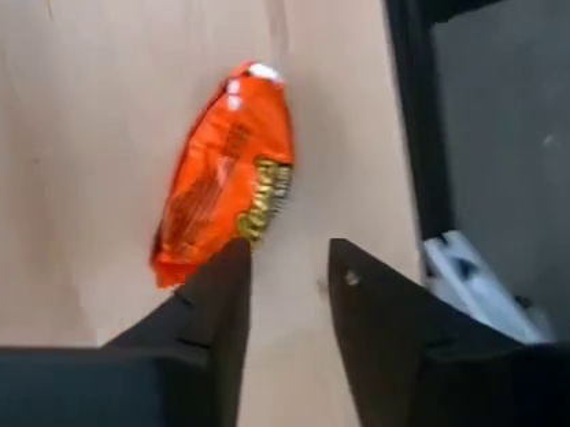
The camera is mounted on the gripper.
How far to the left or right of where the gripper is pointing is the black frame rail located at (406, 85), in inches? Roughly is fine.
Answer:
With respect to the gripper tips, the lateral displacement of the black frame rail located at (406, 85) is 2 in to the right.
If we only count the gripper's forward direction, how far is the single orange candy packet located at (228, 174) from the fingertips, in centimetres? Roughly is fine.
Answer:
To be level with the single orange candy packet located at (228, 174), the gripper must still advance 3 cm.
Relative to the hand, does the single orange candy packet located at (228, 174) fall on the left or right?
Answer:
The side of the gripper that the single orange candy packet located at (228, 174) is on is the left.
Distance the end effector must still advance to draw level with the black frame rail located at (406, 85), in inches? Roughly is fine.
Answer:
Projected onto the approach axis, the distance from the fingertips to the black frame rail located at (406, 85) comes to 3 in.
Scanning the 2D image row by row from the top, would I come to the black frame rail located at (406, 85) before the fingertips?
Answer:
Yes.
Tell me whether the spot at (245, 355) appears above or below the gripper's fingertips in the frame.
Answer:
The spot at (245, 355) appears below the gripper's fingertips in the frame.
